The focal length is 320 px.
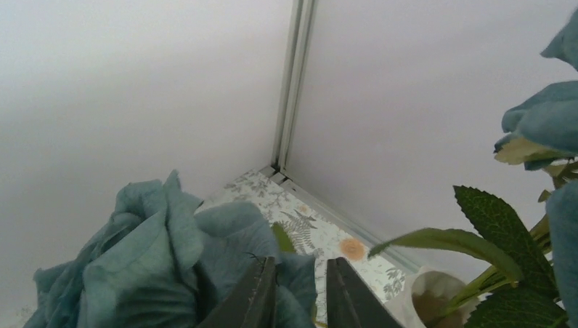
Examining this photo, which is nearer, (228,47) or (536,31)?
(536,31)

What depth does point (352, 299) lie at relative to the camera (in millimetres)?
65

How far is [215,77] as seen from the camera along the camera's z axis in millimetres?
479

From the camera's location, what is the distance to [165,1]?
360mm

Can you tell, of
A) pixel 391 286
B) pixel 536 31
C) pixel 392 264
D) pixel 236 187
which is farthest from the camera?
pixel 236 187

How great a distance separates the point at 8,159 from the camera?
0.320 m

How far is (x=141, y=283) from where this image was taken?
9.1cm

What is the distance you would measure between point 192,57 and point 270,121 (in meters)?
0.252

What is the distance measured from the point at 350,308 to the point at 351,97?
52.6 cm

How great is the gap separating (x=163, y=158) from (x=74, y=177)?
0.122m

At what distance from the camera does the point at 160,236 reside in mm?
98

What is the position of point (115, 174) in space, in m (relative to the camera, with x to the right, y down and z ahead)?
(-0.236, 0.014, 0.429)

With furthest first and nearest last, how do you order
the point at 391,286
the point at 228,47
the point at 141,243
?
the point at 391,286 → the point at 228,47 → the point at 141,243

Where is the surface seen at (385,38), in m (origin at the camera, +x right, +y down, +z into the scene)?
(0.148, -0.191, 0.473)

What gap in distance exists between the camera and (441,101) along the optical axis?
461 millimetres

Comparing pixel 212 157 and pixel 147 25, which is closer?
pixel 147 25

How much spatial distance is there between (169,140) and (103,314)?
0.417m

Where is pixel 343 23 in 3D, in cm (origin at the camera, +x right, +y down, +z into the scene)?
(8.9, -22.8, 50.5)

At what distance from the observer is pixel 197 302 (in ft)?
0.325

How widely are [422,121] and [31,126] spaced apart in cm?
50.5

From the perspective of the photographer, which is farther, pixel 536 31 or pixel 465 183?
pixel 465 183

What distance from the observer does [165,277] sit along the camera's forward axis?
0.311 feet

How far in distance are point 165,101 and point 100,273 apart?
382mm
